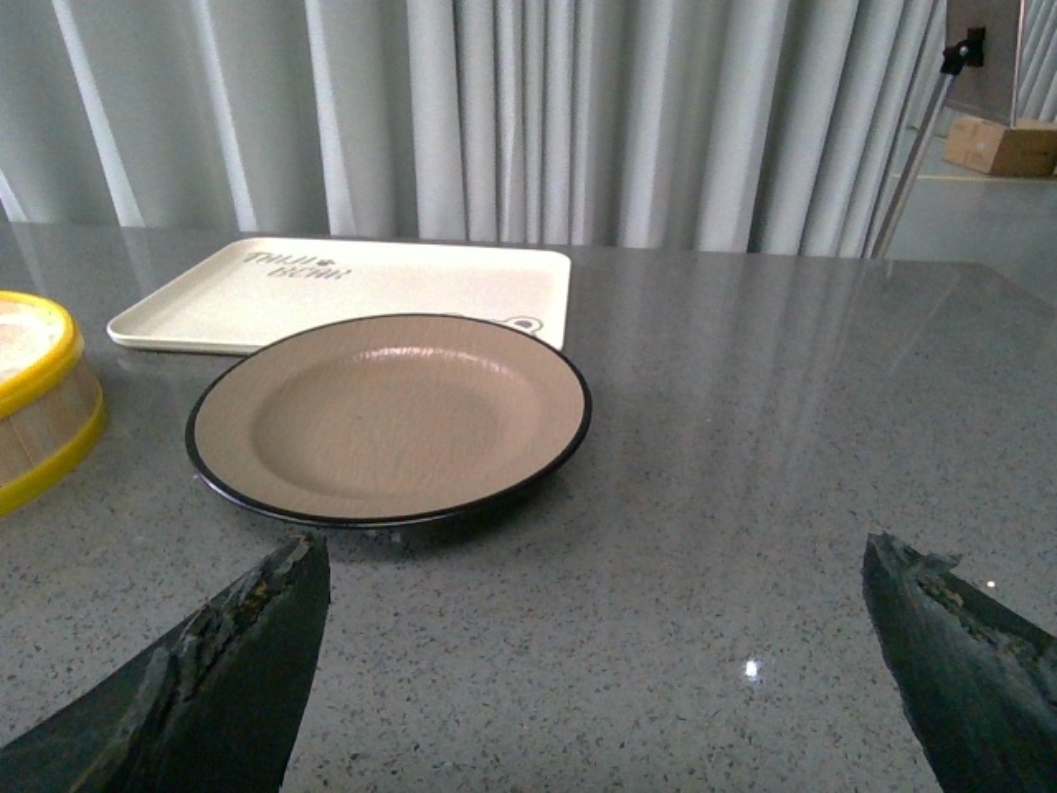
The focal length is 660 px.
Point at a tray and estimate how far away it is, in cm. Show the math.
Pixel: (261, 289)
Opposite edges: (147, 296), (567, 296)
Apparent size = 567 - 147 = 420 px
True size ≈ 38.7 cm
Distance = focal length * true size / apparent size = 660 * 38.7 / 420 = 60.8 cm
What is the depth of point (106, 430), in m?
0.434
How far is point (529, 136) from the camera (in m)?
0.726
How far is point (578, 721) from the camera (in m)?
0.258
